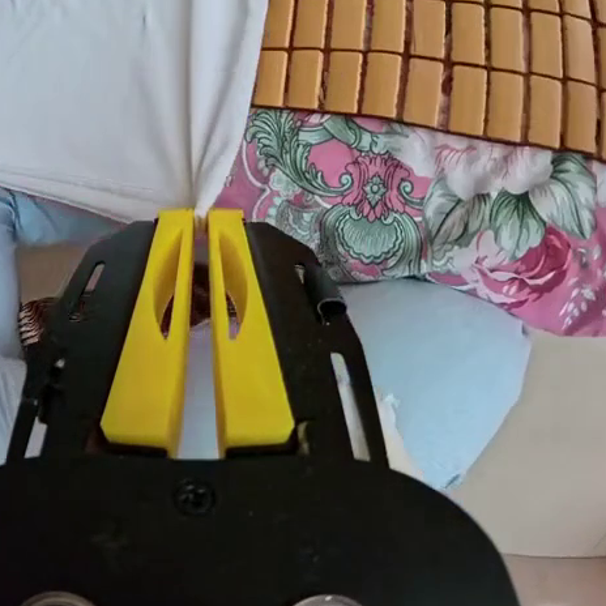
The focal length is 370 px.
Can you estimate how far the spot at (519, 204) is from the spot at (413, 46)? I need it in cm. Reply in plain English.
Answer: Around 13.3 centimetres, point to point.
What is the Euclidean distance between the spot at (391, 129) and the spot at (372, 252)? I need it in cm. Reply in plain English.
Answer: Best guess: 9.1 centimetres.
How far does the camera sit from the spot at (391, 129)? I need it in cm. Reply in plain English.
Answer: The camera is 24.9 centimetres from the spot at (391, 129).
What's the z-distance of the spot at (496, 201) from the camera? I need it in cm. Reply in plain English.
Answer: About 23.7 centimetres from the camera.
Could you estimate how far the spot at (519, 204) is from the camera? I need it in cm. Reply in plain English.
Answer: About 23.2 centimetres from the camera.
